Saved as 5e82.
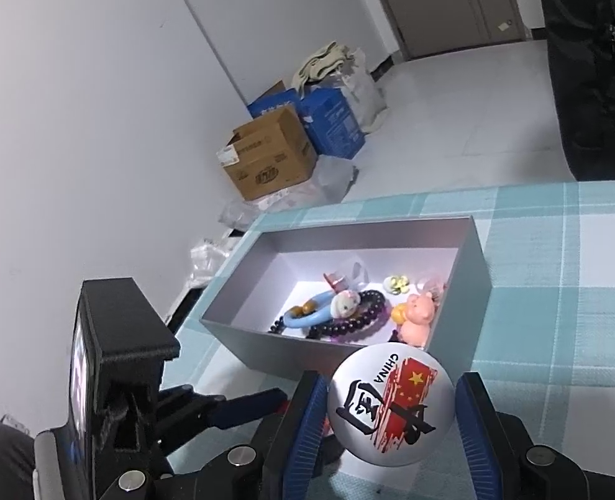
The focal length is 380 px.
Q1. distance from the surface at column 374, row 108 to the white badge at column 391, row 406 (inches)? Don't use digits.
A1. sixty-seven inches

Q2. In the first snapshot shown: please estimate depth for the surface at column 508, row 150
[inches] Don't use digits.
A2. forty-two inches

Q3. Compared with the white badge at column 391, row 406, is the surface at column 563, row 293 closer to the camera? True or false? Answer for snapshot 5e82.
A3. false

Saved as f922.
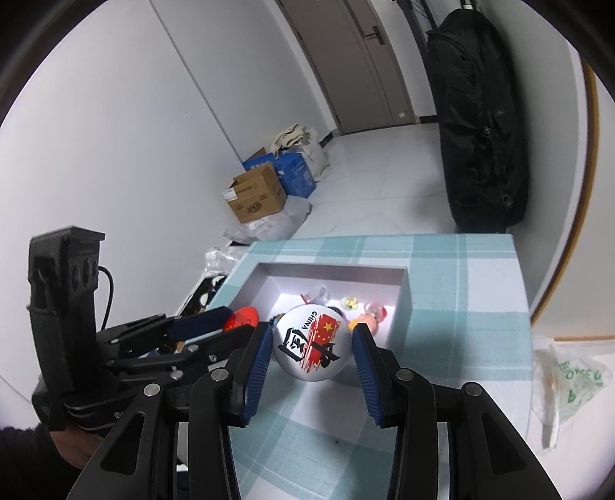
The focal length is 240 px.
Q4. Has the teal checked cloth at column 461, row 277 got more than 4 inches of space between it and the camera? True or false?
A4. true

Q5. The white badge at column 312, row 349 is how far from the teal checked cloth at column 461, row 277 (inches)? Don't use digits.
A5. eight inches

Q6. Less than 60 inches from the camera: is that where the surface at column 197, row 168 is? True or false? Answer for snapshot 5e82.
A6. true

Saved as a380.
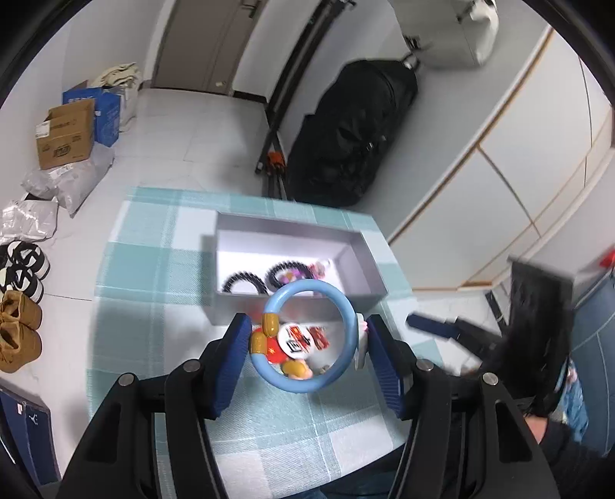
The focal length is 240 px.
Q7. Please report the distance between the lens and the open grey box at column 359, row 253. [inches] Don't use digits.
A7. twelve inches

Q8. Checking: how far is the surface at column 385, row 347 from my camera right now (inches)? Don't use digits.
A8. three inches

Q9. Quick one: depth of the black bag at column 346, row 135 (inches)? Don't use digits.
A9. eighteen inches

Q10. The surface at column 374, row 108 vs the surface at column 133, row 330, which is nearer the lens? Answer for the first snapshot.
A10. the surface at column 133, row 330

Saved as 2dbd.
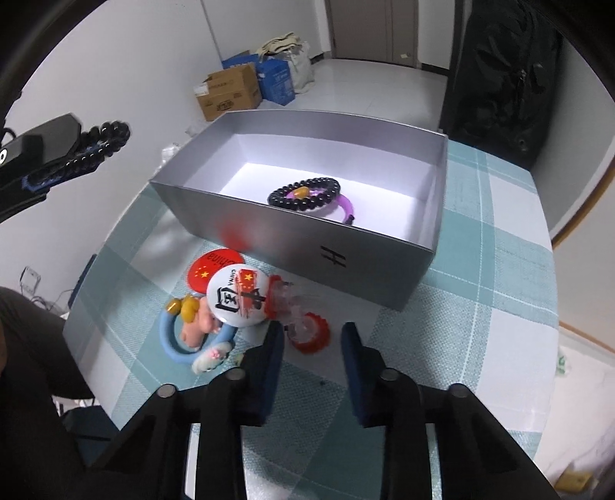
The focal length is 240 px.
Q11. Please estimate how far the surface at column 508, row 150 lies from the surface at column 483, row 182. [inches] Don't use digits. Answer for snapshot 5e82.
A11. seven inches

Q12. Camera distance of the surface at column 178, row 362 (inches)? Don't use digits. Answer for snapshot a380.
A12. seven inches

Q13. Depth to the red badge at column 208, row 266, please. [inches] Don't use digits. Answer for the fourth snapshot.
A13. six inches

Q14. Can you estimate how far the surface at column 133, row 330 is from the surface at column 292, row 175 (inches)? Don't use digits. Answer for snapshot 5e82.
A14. forty-five inches

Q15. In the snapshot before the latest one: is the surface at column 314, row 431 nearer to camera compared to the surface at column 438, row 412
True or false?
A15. false

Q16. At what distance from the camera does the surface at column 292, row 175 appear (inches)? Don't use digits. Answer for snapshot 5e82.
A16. forty-nine inches

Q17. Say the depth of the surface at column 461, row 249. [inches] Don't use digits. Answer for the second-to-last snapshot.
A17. twenty-eight inches

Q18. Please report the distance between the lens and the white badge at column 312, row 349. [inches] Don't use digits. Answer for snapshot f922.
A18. four inches

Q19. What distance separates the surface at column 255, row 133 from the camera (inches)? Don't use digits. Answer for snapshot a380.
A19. fifty-eight inches

